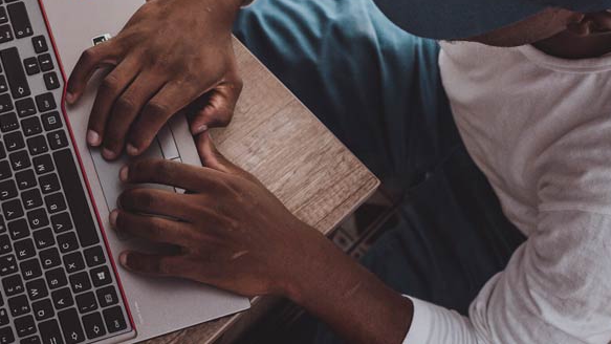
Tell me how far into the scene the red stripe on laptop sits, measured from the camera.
Around 1045 mm
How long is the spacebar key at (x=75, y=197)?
Around 83 mm
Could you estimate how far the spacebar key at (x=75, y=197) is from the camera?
Around 1032 mm
